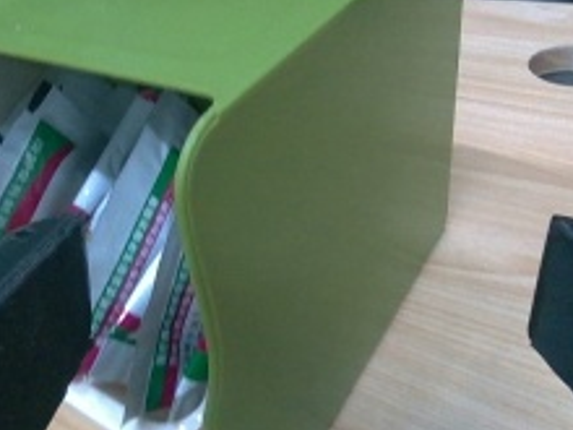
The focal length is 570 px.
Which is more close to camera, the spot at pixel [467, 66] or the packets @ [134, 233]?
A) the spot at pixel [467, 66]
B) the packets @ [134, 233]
B)
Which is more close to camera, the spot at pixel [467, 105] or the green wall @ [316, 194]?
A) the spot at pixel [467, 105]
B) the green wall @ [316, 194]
B)
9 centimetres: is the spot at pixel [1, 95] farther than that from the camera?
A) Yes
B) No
A)
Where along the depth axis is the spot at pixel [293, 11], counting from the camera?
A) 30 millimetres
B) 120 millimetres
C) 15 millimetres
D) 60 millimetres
B)
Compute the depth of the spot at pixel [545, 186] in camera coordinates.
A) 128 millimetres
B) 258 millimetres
B)
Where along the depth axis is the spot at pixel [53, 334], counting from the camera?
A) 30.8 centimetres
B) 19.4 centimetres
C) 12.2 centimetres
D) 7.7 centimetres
D)
